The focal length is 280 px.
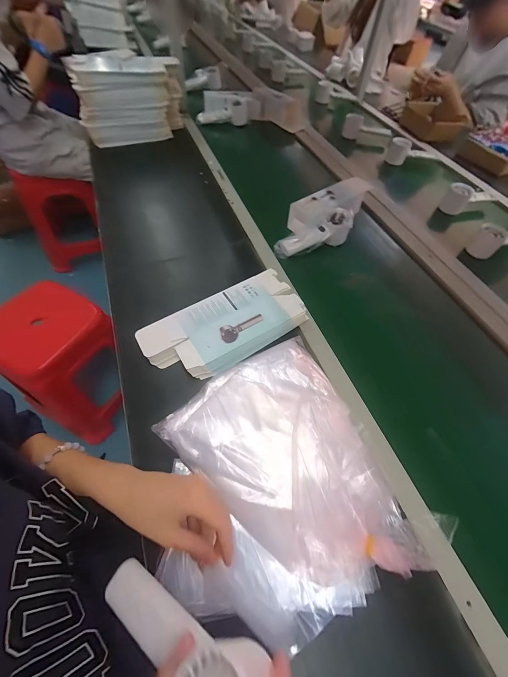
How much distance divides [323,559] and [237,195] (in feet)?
2.337

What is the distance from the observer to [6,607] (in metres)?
0.200

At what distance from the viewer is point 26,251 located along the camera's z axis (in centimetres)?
137.9

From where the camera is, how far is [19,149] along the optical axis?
96.1cm

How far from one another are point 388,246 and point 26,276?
1612 mm

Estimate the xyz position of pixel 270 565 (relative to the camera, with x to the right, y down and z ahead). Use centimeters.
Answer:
(1.9, 25.6, 31.3)

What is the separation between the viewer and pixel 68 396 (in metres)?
0.820

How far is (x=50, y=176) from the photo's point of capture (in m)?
1.073

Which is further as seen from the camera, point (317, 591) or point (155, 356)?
point (155, 356)

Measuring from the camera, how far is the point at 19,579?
21.7 centimetres

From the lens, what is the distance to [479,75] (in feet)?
3.336

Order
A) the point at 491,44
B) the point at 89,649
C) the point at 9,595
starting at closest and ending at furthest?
the point at 9,595 < the point at 89,649 < the point at 491,44

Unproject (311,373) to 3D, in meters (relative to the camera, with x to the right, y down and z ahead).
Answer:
(0.085, 0.052, 0.411)

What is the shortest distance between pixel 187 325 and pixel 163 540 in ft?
0.946

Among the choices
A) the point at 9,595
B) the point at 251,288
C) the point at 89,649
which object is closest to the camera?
the point at 9,595

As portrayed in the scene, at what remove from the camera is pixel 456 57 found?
1.083 metres

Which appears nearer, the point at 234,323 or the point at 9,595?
the point at 9,595

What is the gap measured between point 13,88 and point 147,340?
984 mm

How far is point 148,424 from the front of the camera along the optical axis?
0.811m

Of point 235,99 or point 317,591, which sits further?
point 235,99

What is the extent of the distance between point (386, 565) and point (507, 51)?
155.5cm

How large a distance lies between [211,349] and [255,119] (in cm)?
86.1

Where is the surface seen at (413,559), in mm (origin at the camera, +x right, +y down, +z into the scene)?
(152, 211, 265)
